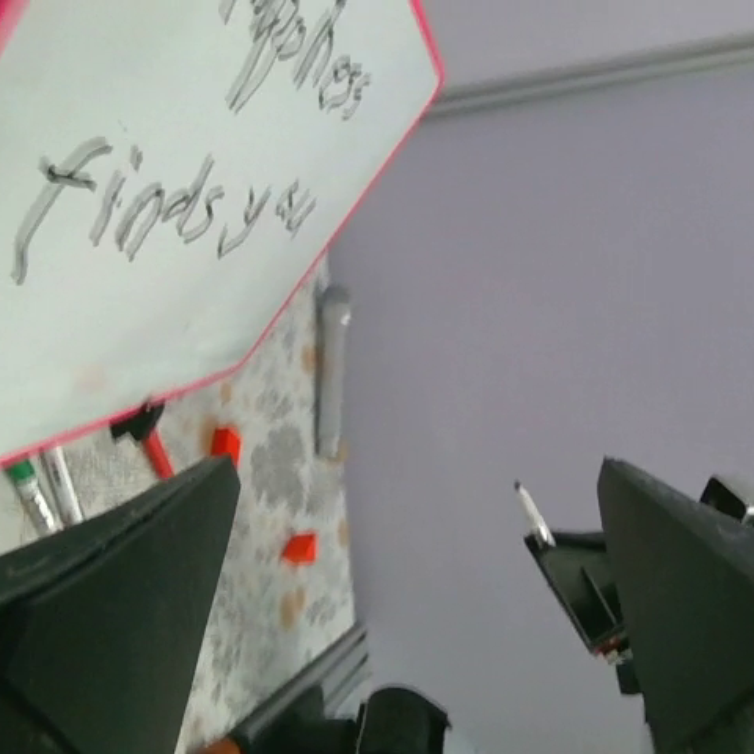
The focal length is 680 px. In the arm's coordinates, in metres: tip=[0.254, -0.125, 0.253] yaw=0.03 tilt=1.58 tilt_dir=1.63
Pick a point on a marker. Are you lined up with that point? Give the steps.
Marker: pixel (542, 533)
Spot straight below the gripper: left of the image
Error right in the image ~ 0.287 m
Error up in the image ~ 0.138 m
Image right, in the arm's axes = (cos(yaw), sin(yaw)) = (cos(0.03), sin(0.03)) = (1.000, 0.030)
Image up, in the arm's axes = (-sin(yaw), cos(yaw)) = (-0.030, 1.000)
Move = error right * image right + error up * image up = 0.287 * (1.000, 0.030) + 0.138 * (-0.030, 1.000) = (0.283, 0.147) m
Target = tip + move = (0.254, -0.125) + (0.283, 0.147) = (0.537, 0.022) m
Distance to move = sqrt(0.283**2 + 0.147**2) = 0.319 m
Lined up (within 0.02 m)? 0.319 >= 0.02, so no
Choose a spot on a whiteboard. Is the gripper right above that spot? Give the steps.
Whiteboard: pixel (157, 137)
Spot straight below the gripper: left of the image
Error right in the image ~ -0.022 m, after correcting for the viewing angle (in raw pixels, the point is right of the landing spot)
Error up in the image ~ 0.145 m
Image right, in the arm's axes = (cos(yaw), sin(yaw)) = (cos(0.03), sin(0.03)) = (1.000, 0.030)
Image up, in the arm's axes = (-sin(yaw), cos(yaw)) = (-0.030, 1.000)
Move = error right * image right + error up * image up = -0.022 * (1.000, 0.030) + 0.145 * (-0.030, 1.000) = (-0.026, 0.144) m
Target = tip + move = (0.254, -0.125) + (-0.026, 0.144) = (0.228, 0.019) m
Distance to move = sqrt((-0.026)**2 + 0.144**2) = 0.146 m
Lined up (within 0.02 m)? 0.146 >= 0.02, so no
